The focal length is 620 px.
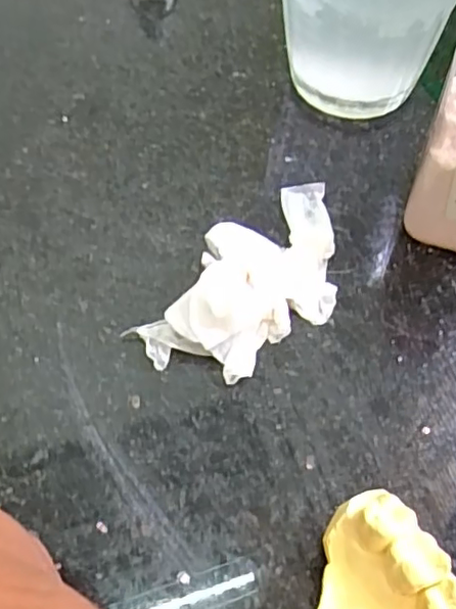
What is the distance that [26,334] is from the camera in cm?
17.7

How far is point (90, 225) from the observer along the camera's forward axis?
199mm

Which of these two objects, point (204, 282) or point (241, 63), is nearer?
point (204, 282)

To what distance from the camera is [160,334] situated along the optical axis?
171 millimetres

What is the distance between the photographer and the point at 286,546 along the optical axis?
142mm

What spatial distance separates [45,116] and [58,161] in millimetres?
21

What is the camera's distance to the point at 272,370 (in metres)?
0.169

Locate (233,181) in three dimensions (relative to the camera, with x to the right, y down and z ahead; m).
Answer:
(0.002, -0.040, 0.208)

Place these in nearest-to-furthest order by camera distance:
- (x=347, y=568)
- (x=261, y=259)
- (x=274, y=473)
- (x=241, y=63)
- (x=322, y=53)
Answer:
(x=347, y=568), (x=274, y=473), (x=261, y=259), (x=322, y=53), (x=241, y=63)

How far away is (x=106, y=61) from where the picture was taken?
0.243 m

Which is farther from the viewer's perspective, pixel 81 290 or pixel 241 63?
pixel 241 63

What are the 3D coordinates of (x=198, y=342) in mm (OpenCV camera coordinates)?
(-8, 11, 168)

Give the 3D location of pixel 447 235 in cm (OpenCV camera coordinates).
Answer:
(6.6, -2.1, 18.4)

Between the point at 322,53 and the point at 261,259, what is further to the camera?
the point at 322,53

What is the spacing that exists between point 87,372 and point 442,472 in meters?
0.098

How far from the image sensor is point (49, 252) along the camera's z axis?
0.634 feet

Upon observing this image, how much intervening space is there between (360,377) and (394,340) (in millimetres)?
16

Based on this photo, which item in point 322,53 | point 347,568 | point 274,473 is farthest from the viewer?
point 322,53

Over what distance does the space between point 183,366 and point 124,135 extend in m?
0.093

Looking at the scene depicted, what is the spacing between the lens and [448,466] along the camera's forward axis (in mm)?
152

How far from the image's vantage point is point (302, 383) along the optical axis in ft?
0.548

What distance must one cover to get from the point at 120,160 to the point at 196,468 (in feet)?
0.362

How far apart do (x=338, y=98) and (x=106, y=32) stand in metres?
0.094
